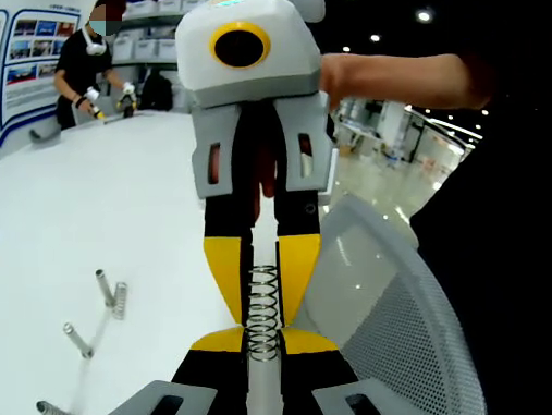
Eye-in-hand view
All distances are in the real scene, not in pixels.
What is the distance between pixel (191, 300) and pixel (365, 183), measured point to point? Reply in plain English.
=> They're about 378.2 cm apart.
Which has the larger distance to the camera, pixel (416, 329) or pixel (151, 163)? Reply in plain English.
=> Pixel (151, 163) is farther.
Which has the lower depth value, pixel (381, 135) or pixel (365, 183)? Reply in plain English.
=> Closer: pixel (365, 183)
Which sits in front relative to the camera, pixel (360, 168) or pixel (191, 300)? Reply in plain English.
=> Pretty sure it's pixel (191, 300).
From where this photo was taken, how far away is pixel (200, 218)? Reply in plain English.
=> Maybe 44.5 cm.
